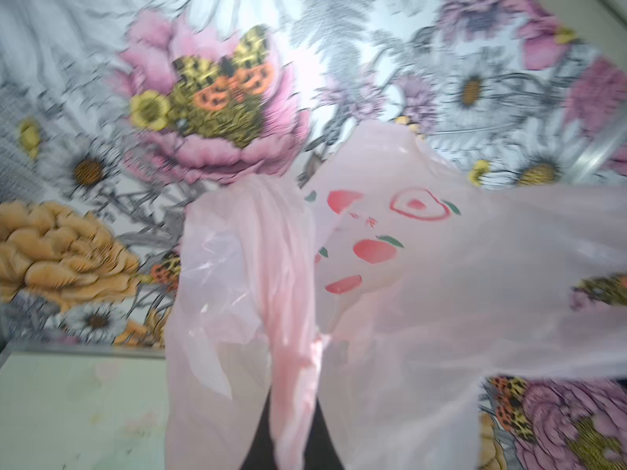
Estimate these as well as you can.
Compute the depth of the spot at column 103, row 230 in camera coordinates. No need to be exact. -> Around 473 millimetres.
Tell me the distance between the camera and the spot at column 259, row 122. No need to be exact. -> Around 453 millimetres.
What's the range from the camera to the spot at column 243, row 69? No need to be exact. -> Around 404 millimetres.
Where along the depth axis is the spot at column 77, row 92, counting from the camera? No need to be exact. -> Around 354 millimetres.
which is deeper the spot at column 216, row 168 or the spot at column 120, row 29 -> The spot at column 216, row 168.
depth from camera for the spot at column 498, row 159
No need to be exact. -> Around 655 millimetres.
how far apart the spot at column 120, row 29 and the spot at column 216, row 168
No need to be exact. -> Around 219 millimetres.
